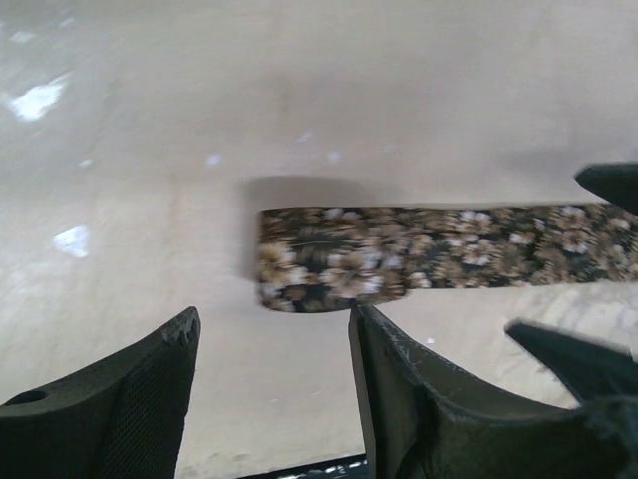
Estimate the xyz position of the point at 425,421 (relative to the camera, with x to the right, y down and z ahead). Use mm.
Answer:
(18, 31, 73)

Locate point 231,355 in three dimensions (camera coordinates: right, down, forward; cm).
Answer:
(-5.6, 7.4, 27.2)

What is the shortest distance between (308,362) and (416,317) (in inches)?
3.41

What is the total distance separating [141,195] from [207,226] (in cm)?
3.9

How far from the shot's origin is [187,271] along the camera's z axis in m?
0.24

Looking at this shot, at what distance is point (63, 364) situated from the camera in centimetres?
23.5

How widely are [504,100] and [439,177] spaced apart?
2.68 inches

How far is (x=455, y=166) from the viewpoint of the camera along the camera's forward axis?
29.1 cm

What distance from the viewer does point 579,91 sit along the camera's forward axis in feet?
1.02

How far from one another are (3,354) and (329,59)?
240 mm

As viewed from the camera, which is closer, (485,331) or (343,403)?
(343,403)

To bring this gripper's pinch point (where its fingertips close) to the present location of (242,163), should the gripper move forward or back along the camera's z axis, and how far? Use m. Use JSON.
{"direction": "forward", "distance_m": 0.092}

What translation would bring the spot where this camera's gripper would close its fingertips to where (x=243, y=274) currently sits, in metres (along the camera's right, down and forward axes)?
(-0.033, -0.005, 0.111)

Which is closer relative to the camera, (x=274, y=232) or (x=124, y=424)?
(x=124, y=424)

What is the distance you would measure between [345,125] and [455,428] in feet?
0.71

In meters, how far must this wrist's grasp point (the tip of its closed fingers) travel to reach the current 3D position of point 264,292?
0.08

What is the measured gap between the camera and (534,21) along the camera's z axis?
28.1 cm

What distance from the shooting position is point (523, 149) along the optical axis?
1.010 feet

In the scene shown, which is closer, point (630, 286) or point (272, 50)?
point (272, 50)

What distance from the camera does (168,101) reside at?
0.710 feet

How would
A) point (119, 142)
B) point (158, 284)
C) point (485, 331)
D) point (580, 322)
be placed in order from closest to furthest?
point (119, 142), point (158, 284), point (485, 331), point (580, 322)

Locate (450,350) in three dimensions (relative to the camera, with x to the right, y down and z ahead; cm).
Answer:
(10.3, 8.8, 34.1)

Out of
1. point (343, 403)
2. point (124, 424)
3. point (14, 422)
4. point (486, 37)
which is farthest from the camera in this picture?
point (343, 403)

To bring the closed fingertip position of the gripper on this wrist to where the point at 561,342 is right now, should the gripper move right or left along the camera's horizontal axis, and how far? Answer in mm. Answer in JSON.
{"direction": "right", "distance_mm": 108}

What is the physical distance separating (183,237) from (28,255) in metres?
0.08

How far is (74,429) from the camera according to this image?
0.203ft

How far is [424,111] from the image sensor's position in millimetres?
271
